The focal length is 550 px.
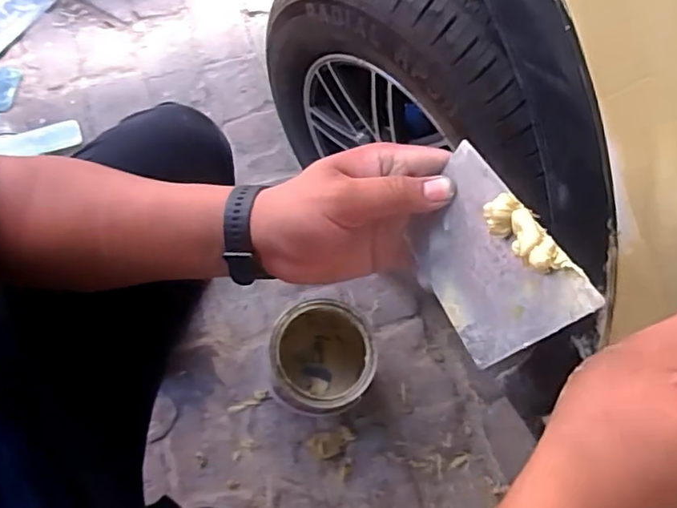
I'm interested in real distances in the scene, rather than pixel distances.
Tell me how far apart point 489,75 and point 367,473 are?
63.7cm

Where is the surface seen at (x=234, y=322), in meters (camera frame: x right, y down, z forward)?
(-0.183, 0.120, 0.955)

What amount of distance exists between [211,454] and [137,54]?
0.81 metres

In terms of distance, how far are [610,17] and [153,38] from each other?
3.387 feet

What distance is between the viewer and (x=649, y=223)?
0.37m

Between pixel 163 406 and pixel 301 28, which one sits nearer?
pixel 301 28

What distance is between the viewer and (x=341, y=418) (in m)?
0.93

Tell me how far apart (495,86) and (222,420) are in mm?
656

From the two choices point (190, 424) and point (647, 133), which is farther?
point (190, 424)

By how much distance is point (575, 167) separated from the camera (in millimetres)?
404

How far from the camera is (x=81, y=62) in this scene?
3.623ft

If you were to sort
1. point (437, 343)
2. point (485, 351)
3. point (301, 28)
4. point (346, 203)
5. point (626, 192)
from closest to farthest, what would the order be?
point (485, 351)
point (346, 203)
point (626, 192)
point (301, 28)
point (437, 343)

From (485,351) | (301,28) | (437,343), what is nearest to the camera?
(485,351)

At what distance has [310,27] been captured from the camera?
67.2 centimetres

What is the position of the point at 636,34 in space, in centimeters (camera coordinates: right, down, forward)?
(16.7, -12.3, 32.4)

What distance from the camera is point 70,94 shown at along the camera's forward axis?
3.514 feet

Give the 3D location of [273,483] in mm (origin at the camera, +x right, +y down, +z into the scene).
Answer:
(-104, 366, 875)

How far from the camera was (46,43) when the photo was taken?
1.10m

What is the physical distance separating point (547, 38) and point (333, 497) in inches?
29.24

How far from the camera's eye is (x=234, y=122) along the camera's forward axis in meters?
1.11

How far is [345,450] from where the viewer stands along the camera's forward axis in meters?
0.90

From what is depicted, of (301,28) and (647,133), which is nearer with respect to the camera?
(647,133)

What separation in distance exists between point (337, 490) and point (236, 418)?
197 millimetres
